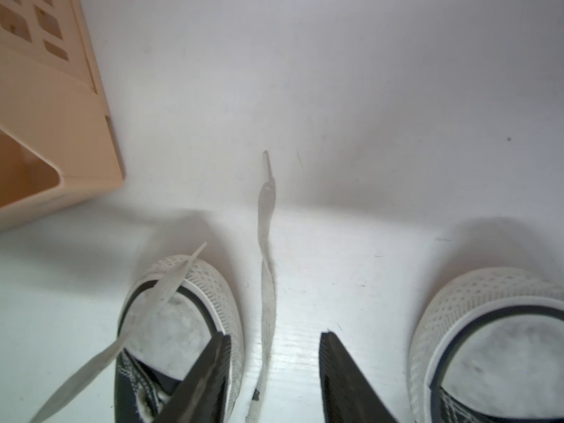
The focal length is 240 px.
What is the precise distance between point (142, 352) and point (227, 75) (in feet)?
0.56

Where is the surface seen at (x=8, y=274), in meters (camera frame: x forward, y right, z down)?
(0.195, -0.240, 0.051)

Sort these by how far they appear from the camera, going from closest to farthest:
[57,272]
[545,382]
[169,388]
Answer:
[545,382]
[169,388]
[57,272]

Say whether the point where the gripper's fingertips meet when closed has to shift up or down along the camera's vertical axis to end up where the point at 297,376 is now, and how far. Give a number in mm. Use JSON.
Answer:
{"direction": "down", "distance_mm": 57}

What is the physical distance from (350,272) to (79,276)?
0.21 m

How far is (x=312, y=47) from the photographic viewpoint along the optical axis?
148mm

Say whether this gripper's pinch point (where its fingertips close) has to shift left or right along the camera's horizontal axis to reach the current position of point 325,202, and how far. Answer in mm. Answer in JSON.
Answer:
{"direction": "right", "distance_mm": 32}

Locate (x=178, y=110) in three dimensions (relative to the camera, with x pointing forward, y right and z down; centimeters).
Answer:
(16.1, -7.2, -6.6)

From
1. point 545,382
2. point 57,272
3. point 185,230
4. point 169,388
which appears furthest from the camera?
point 57,272

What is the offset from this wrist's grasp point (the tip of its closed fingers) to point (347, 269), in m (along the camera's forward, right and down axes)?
(0.060, 0.046, -0.016)

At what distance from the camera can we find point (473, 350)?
114mm

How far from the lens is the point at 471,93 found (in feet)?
0.46

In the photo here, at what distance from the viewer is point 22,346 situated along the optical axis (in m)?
0.20

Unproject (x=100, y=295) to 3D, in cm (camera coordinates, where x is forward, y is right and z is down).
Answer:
(18.3, -14.6, 6.3)

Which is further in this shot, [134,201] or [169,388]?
[134,201]

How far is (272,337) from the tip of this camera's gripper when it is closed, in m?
0.08

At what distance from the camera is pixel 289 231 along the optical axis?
158 millimetres

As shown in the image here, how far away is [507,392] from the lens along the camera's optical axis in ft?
0.36

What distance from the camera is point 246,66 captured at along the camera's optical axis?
15.3 centimetres

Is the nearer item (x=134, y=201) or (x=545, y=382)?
(x=545, y=382)

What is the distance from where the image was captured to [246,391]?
0.17m

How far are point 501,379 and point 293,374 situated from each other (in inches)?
4.38

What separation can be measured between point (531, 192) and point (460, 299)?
0.07 m

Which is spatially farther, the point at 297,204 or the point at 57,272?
the point at 57,272

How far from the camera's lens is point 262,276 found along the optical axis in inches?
6.41

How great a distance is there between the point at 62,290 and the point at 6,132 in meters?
0.14

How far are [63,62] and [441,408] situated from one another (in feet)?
0.93
